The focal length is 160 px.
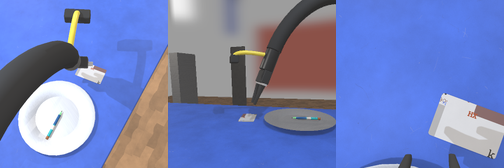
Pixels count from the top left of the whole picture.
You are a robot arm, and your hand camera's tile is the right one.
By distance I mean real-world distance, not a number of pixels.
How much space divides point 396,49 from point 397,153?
129 millimetres

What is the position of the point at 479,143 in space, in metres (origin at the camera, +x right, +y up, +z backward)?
(0.071, -0.072, -0.181)

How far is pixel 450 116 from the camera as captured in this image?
0.616 ft

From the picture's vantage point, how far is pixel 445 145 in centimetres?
18.8

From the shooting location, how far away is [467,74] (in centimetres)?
18.7

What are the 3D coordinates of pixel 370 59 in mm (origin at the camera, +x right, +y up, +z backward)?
(-62, 31, -207)

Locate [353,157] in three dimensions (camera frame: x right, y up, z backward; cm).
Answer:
(-8.1, -9.1, -20.6)

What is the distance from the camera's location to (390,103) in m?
0.20

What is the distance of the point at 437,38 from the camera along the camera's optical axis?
0.19 metres

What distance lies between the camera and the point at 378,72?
8.06 inches

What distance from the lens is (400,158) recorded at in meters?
0.20

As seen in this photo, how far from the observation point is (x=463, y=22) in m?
0.19

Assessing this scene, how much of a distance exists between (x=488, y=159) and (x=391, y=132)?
0.402 feet

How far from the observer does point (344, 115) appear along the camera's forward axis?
8.26 inches
